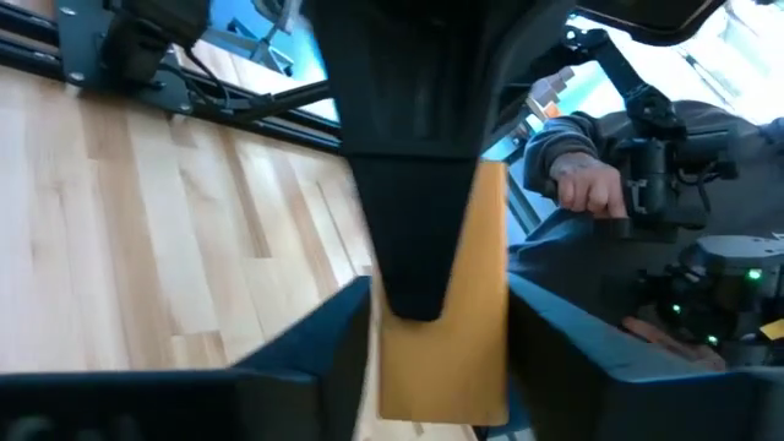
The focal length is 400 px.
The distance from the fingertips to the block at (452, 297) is 18 mm.
